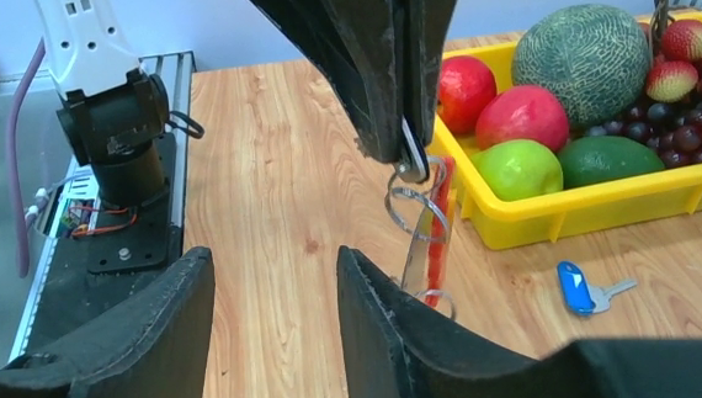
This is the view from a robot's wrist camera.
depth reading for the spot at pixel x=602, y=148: 46.9 centimetres.
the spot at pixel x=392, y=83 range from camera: 12.4 centimetres.
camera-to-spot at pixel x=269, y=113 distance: 62.6 centimetres.
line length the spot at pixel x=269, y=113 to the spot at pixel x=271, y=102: 2.5 centimetres.
